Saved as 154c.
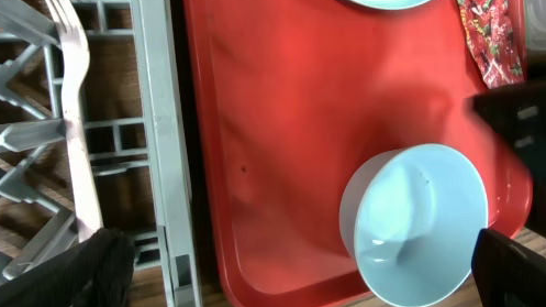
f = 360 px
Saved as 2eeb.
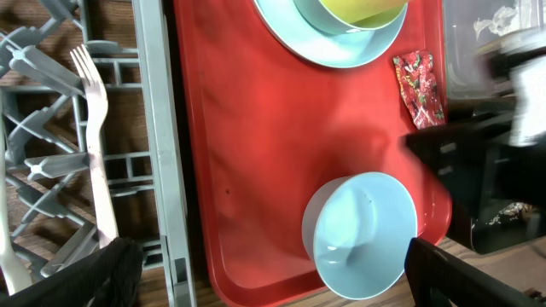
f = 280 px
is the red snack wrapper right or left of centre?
right
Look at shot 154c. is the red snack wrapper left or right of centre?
right
